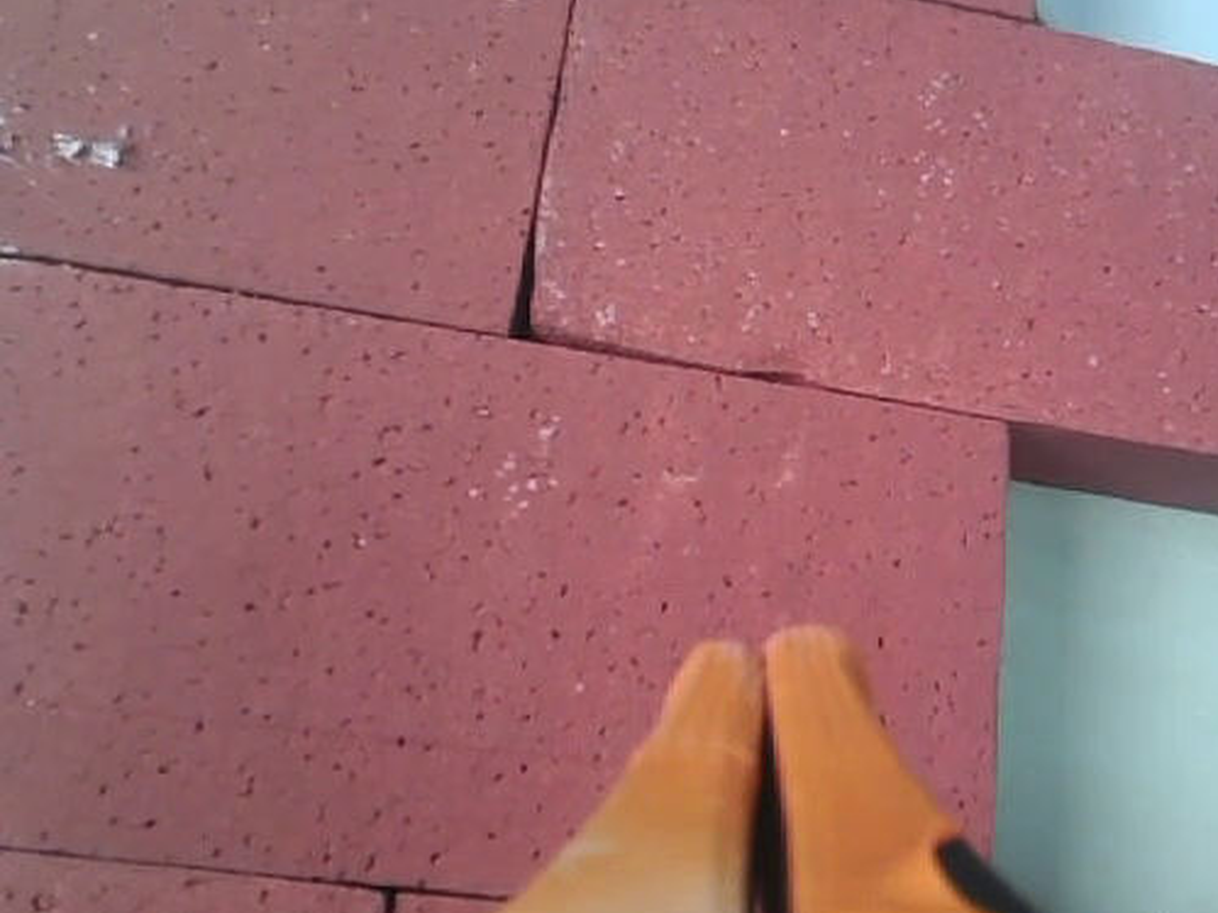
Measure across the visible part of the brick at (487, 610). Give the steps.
Actual span: about 11.7 cm
Edges: (458, 889), (515, 353)
Apparent span = sqrt((515 - 458)^2 + (889 - 353)^2) = 539 px
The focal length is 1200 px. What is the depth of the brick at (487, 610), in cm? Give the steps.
Distance from the camera = focal length * actual span / apparent span = 1200 * 11.7 / 539 = 26.0 cm
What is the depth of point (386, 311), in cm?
28.2
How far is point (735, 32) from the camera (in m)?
0.320
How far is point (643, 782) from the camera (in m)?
0.088
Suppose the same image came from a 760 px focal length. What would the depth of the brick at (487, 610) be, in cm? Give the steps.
Distance from the camera = focal length * actual span / apparent span = 760 * 11.7 / 539 = 16.5 cm
